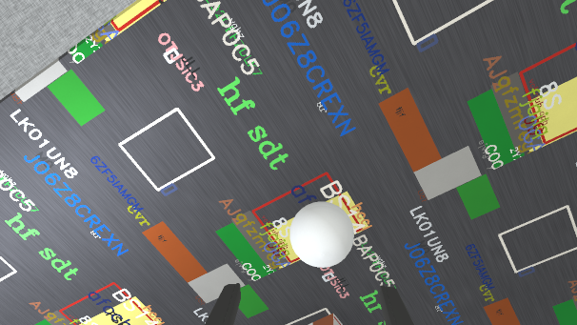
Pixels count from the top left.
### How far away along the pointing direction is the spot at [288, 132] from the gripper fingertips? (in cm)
10.5

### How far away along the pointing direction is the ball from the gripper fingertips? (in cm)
7.0

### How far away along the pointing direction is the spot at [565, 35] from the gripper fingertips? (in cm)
10.2

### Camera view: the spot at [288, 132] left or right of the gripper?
left

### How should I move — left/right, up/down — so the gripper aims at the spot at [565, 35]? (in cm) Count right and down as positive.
[+14.7, -9.7]

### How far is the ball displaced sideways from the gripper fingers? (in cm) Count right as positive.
+0.7

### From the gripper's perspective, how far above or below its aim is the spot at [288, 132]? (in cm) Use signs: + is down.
-3.7

